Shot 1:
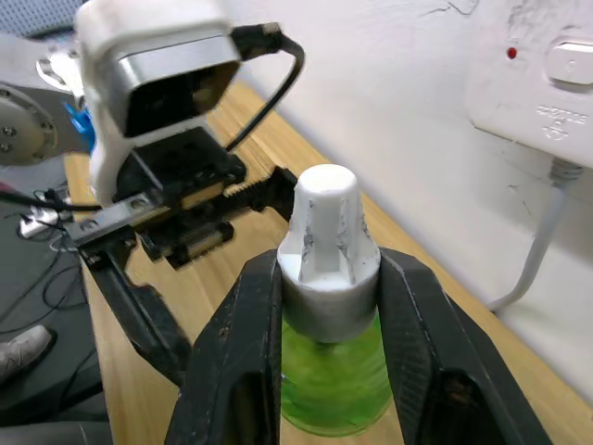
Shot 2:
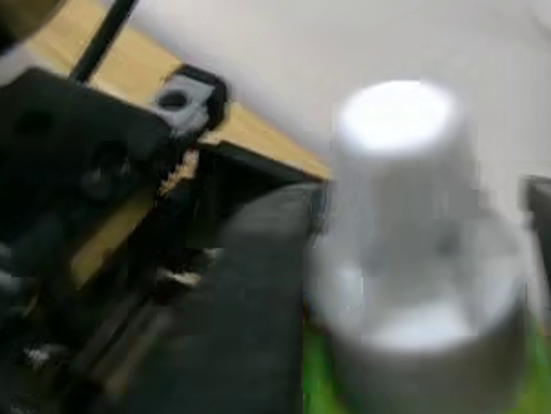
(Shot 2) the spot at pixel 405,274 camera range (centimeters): 8.1
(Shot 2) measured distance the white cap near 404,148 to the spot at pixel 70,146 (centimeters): 7.6
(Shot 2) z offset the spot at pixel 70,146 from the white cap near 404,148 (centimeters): 5.7
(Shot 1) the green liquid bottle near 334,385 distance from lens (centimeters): 10.0
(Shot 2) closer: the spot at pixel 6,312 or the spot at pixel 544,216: spot at pixel 544,216
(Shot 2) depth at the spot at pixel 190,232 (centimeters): 15.8
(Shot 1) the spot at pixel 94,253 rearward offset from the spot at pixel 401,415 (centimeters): 6.0
